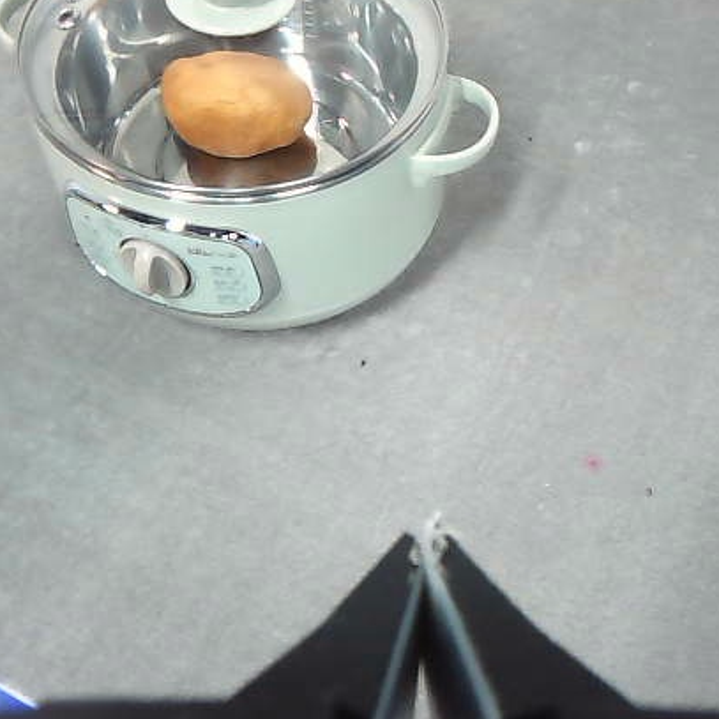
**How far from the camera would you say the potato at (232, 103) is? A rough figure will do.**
About 48 cm.

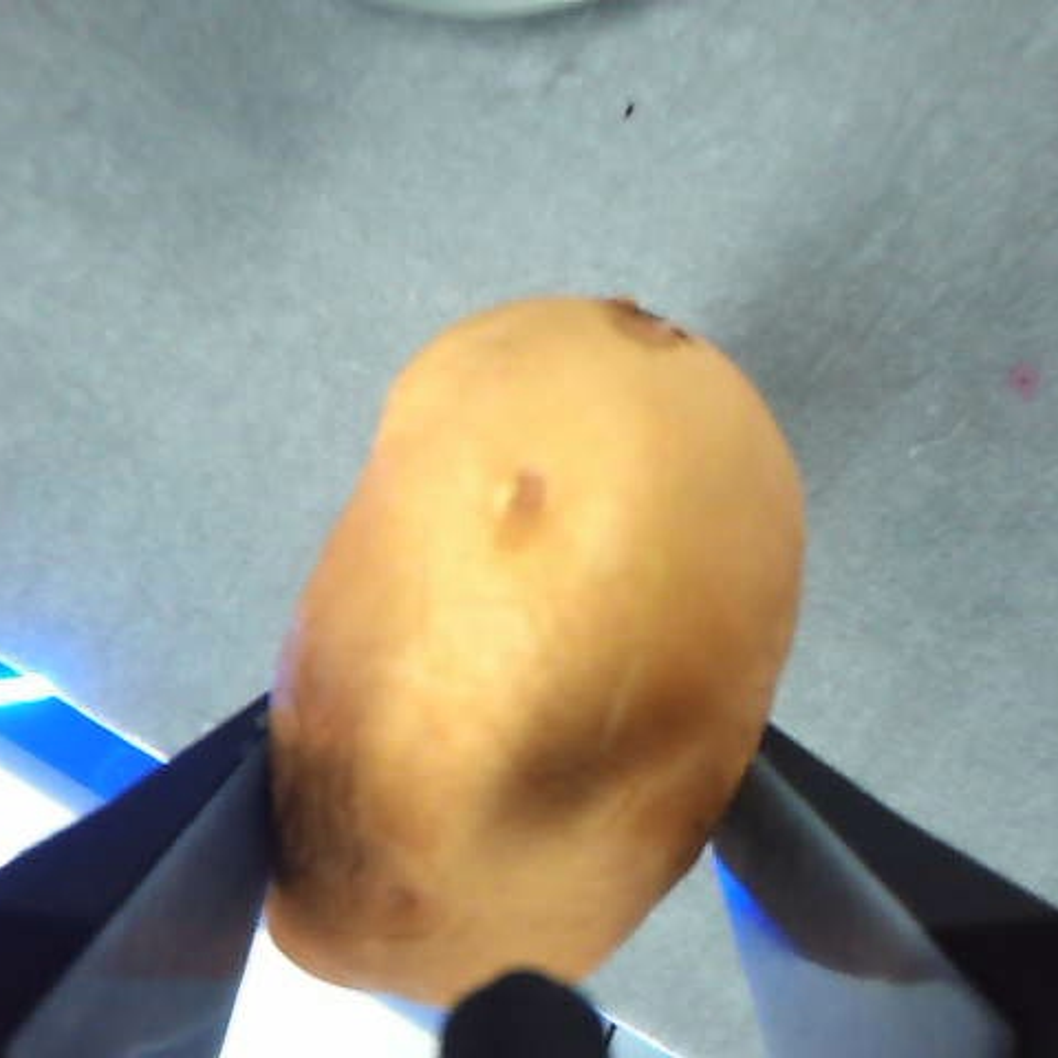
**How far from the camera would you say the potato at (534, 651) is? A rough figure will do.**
About 8 cm.

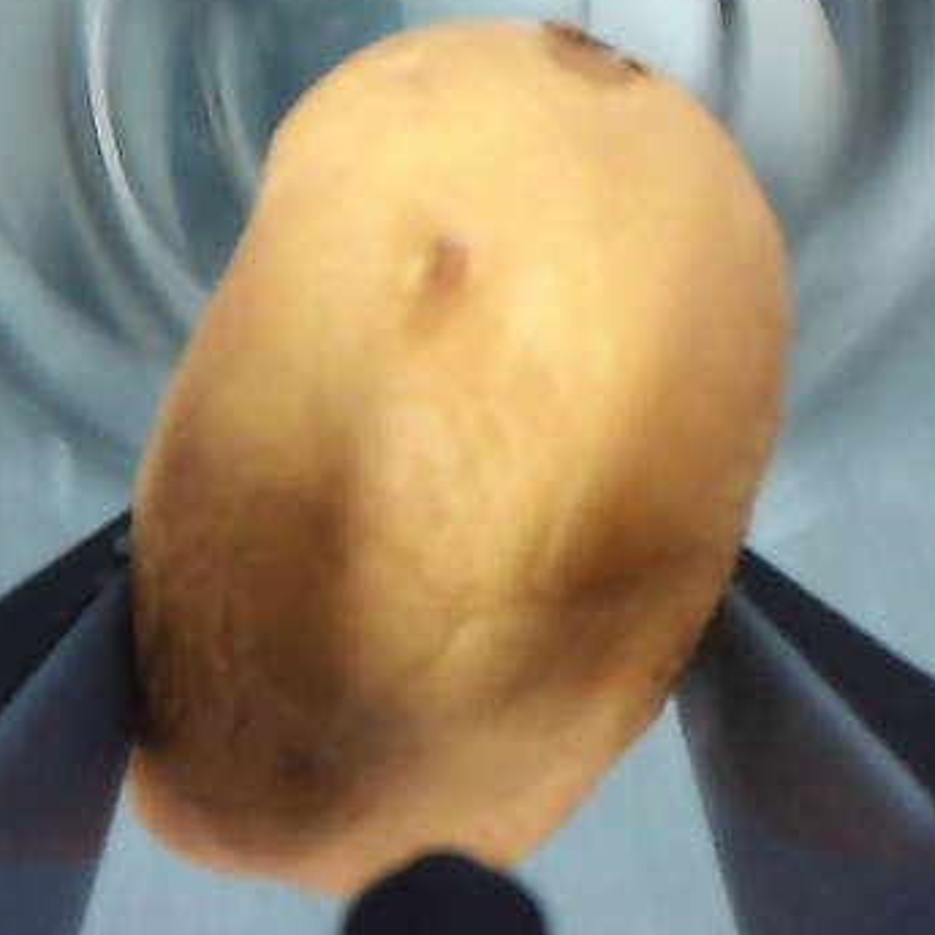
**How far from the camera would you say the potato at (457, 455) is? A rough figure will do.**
About 8 cm.

